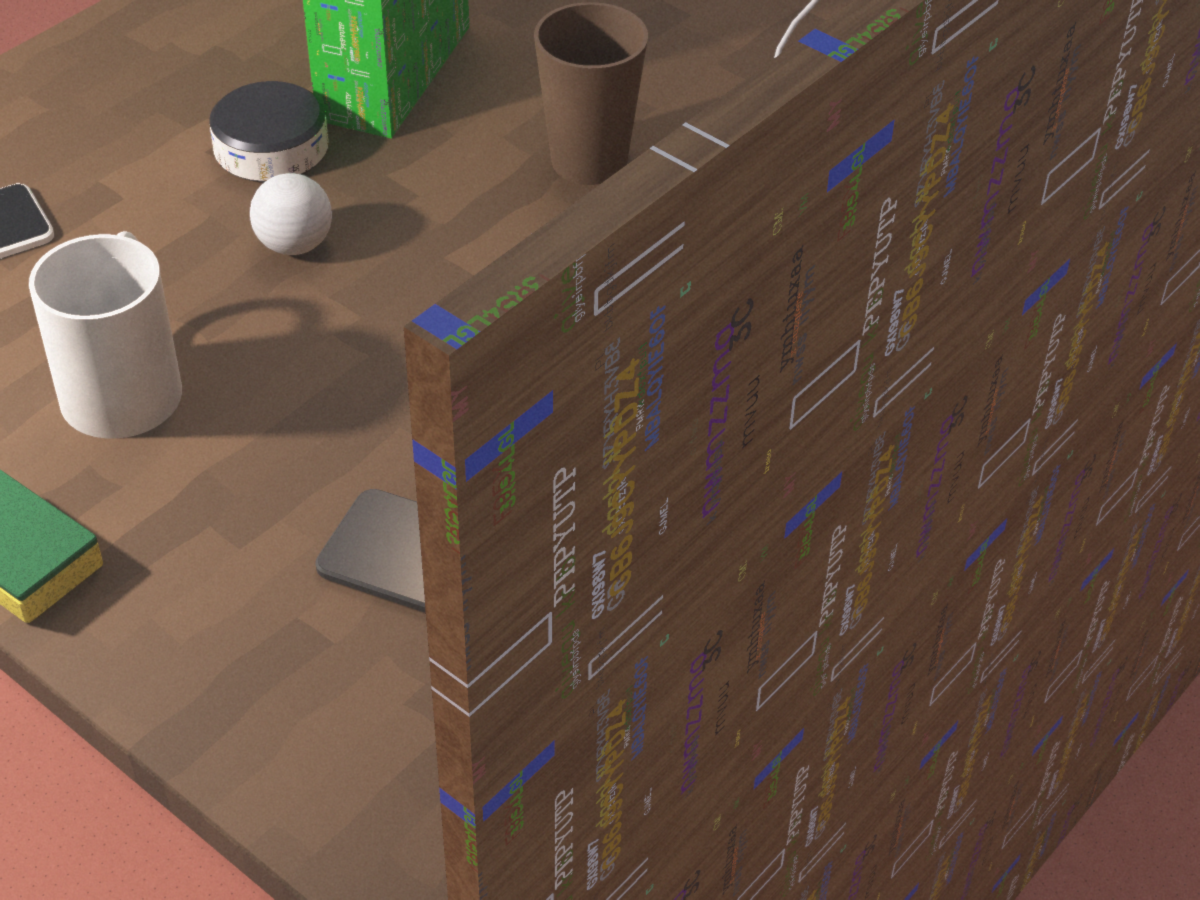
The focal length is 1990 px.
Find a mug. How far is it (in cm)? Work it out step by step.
Position in the image: (111, 351)
Edges: (84, 237), (133, 435)
Size in the image = sqrt((133 - 84)**2 + (435 - 237)**2) = 204 px
Physical size ~ 12.9 cm
Depth = focal length * physical size / size in the image = 1990 * 12.9 / 204 = 125.8 cm
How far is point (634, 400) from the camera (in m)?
0.742
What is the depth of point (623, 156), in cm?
146.4
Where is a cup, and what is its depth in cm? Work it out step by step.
Position in the image: (590, 93)
Edges: (541, 85), (636, 101)
Size in the image = sqrt((636 - 541)**2 + (101 - 85)**2) = 96 px
Physical size ~ 6.8 cm
Depth = focal length * physical size / size in the image = 1990 * 6.8 / 96 = 141.0 cm
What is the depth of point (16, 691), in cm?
200.1
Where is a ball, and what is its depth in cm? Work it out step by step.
Position in the image: (290, 214)
Edges: (250, 214), (331, 214)
Size in the image = 331 - 250 = 81 px
Physical size ~ 5.5 cm
Depth = focal length * physical size / size in the image = 1990 * 5.5 / 81 = 135.1 cm
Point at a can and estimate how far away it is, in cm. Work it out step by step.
Position in the image: (268, 130)
Edges: (212, 139), (325, 122)
Size in the image = sqrt((325 - 212)**2 + (139 - 122)**2) = 114 px
Physical size ~ 8.2 cm
Depth = focal length * physical size / size in the image = 1990 * 8.2 / 114 = 143.1 cm
